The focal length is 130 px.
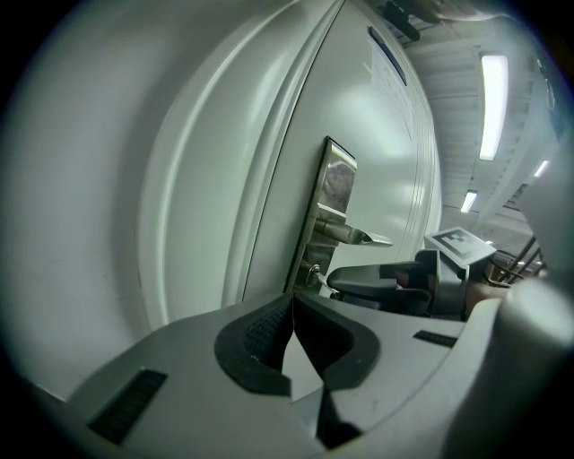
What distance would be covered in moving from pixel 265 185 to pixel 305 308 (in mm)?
124

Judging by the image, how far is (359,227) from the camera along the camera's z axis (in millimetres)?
252

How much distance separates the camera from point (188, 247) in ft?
0.341

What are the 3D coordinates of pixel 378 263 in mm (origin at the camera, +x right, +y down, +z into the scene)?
(262, 104, 349)

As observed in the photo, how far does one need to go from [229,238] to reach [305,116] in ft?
0.588

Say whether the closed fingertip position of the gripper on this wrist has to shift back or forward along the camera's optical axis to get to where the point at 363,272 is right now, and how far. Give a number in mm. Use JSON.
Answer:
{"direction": "forward", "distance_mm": 28}

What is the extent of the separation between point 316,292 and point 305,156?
0.211 metres

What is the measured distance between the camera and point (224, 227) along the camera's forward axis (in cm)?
12.4

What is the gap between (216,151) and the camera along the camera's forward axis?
0.325ft

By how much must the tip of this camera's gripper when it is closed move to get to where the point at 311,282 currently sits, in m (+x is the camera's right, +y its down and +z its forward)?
(0.028, 0.033, 0.091)

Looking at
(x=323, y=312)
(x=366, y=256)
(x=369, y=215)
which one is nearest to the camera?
(x=323, y=312)

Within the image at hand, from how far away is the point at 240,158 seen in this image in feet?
0.382

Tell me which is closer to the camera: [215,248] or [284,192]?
[215,248]

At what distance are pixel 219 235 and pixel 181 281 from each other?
5.8cm

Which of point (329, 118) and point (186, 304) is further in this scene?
point (329, 118)

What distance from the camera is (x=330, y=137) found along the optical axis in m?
0.172

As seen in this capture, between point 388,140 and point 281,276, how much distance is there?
0.400 meters

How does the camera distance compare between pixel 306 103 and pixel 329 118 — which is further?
pixel 329 118

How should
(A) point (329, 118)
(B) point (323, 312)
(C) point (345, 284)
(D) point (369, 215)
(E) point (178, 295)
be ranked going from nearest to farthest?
(B) point (323, 312) → (E) point (178, 295) → (C) point (345, 284) → (A) point (329, 118) → (D) point (369, 215)

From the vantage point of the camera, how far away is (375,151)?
0.237 m

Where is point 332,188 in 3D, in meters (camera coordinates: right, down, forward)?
(0.061, -0.055, 0.181)

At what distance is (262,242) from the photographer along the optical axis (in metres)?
0.159

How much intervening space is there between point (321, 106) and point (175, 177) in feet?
0.680

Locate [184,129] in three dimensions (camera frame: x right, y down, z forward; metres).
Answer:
(-0.081, -0.076, 0.075)

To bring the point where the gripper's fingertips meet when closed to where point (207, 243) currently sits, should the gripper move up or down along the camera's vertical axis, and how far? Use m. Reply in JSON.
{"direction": "up", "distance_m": 0.039}

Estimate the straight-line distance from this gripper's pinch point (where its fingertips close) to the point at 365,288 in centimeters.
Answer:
7.2

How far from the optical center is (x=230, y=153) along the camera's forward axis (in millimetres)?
109
